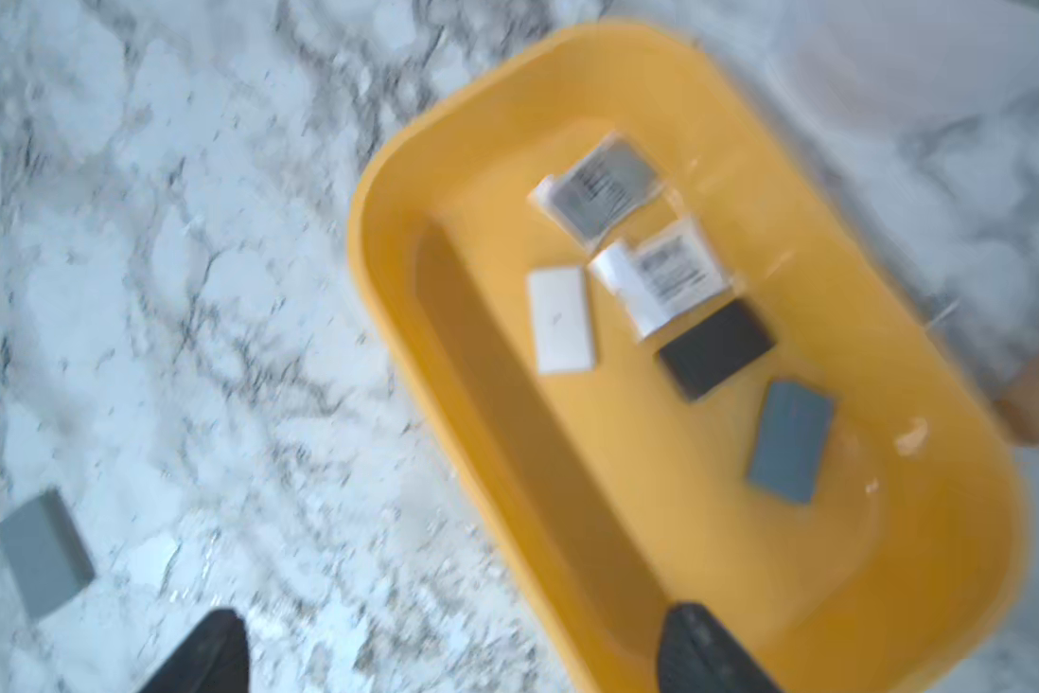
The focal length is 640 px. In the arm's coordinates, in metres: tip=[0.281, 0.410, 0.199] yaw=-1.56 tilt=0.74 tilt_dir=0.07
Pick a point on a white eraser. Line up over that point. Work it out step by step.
White eraser: pixel (555, 285)
Going straight down, the gripper lands at: (461, 536)
Offset right in the picture ~ 0.043 m
Offset up in the picture ~ 0.103 m
Picture right, in the arm's axes = (cos(yaw), sin(yaw)) = (cos(-1.56), sin(-1.56)) = (0.011, -1.000)
Picture up, in the arm's axes = (-sin(yaw), cos(yaw)) = (1.000, 0.011)
Move = offset right * picture right + offset up * picture up = 0.043 * (0.011, -1.000) + 0.103 * (1.000, 0.011) = (0.103, -0.042) m
Goal = tip + move = (0.281, 0.410) + (0.103, -0.042) = (0.384, 0.368) m
Distance to move = sqrt(0.103**2 + (-0.042)**2) = 0.111 m
Lined up to begin with (within 0.02 m)? 0.111 >= 0.02, so no
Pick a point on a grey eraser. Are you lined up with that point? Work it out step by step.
Grey eraser: pixel (38, 538)
Going straight down, the gripper lands at: (461, 536)
Offset right in the picture ~ -0.190 m
Offset up in the picture ~ -0.002 m
Picture right, in the arm's axes = (cos(yaw), sin(yaw)) = (cos(-1.56), sin(-1.56)) = (0.011, -1.000)
Picture up, in the arm's axes = (-sin(yaw), cos(yaw)) = (1.000, 0.011)
Move = offset right * picture right + offset up * picture up = -0.190 * (0.011, -1.000) + (-0.002) * (1.000, 0.011) = (-0.004, 0.190) m
Goal = tip + move = (0.281, 0.410) + (-0.004, 0.190) = (0.277, 0.600) m
Distance to move = sqrt((-0.004)**2 + 0.190**2) = 0.190 m
Lined up (within 0.02 m)? 0.190 >= 0.02, so no
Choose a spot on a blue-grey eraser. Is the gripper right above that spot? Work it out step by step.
Blue-grey eraser: pixel (795, 412)
Going straight down, the gripper lands at: (461, 536)
Offset right in the picture ~ 0.142 m
Offset up in the picture ~ 0.049 m
Picture right, in the arm's axes = (cos(yaw), sin(yaw)) = (cos(-1.56), sin(-1.56)) = (0.011, -1.000)
Picture up, in the arm's axes = (-sin(yaw), cos(yaw)) = (1.000, 0.011)
Move = offset right * picture right + offset up * picture up = 0.142 * (0.011, -1.000) + 0.049 * (1.000, 0.011) = (0.051, -0.141) m
Goal = tip + move = (0.281, 0.410) + (0.051, -0.141) = (0.332, 0.269) m
Distance to move = sqrt(0.051**2 + (-0.141)**2) = 0.150 m
Lined up (within 0.02 m)? 0.150 >= 0.02, so no
